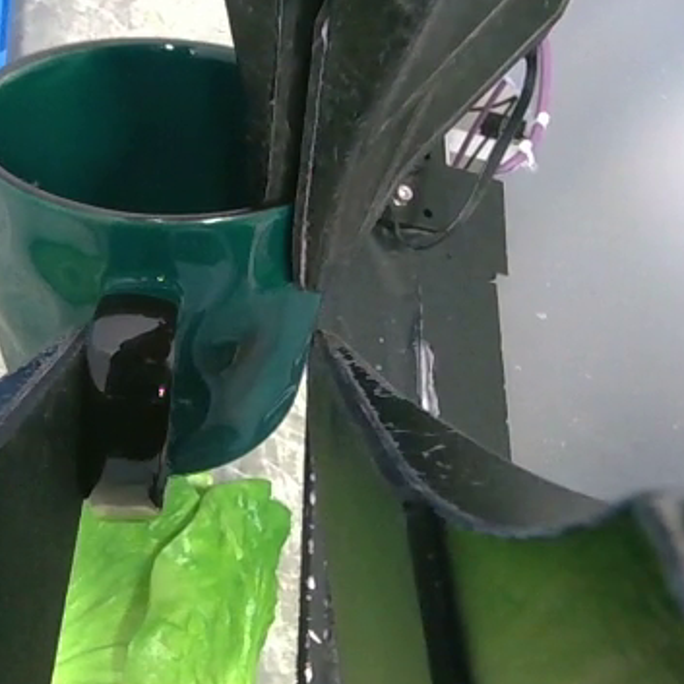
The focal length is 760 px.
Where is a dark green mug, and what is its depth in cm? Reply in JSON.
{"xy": [109, 155], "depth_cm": 21.7}
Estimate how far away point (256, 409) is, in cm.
18.5
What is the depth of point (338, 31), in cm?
11.5
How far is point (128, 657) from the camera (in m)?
0.239
